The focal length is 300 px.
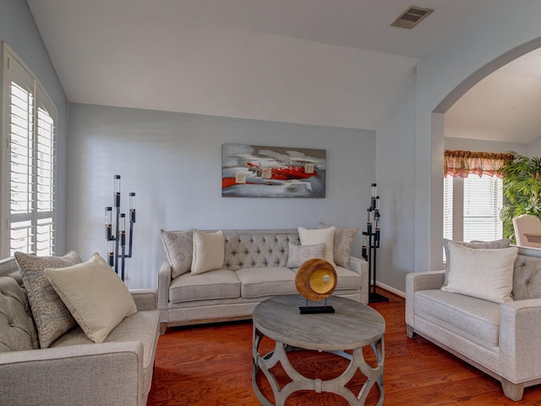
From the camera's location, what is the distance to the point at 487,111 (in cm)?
438

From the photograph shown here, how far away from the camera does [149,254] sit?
12.1 feet

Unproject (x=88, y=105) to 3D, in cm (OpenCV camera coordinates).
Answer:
(-211, -113, 350)

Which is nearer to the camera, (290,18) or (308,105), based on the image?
(290,18)

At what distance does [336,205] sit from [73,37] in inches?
139

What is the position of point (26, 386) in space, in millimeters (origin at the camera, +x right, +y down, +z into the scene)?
(-915, 690, 1135)

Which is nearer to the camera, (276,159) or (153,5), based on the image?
(153,5)

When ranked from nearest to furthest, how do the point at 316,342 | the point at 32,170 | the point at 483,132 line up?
the point at 316,342, the point at 32,170, the point at 483,132

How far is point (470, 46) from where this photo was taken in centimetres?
290

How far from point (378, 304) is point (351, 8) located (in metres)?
3.12

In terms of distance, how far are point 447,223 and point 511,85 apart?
2126mm

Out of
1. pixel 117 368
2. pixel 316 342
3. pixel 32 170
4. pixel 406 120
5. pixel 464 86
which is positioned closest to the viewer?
pixel 117 368

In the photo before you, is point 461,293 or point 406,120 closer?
point 461,293

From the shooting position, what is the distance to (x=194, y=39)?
294 cm

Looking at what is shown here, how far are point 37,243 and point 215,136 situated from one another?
220cm

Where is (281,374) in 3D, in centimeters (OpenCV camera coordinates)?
(7, 121, 213)

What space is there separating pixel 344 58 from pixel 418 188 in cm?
170

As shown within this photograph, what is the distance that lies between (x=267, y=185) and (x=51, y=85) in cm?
252

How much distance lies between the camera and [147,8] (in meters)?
2.59

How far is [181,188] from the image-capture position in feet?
12.4

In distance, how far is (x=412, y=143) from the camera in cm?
373

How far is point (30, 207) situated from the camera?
234 cm

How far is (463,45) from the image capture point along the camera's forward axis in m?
2.96
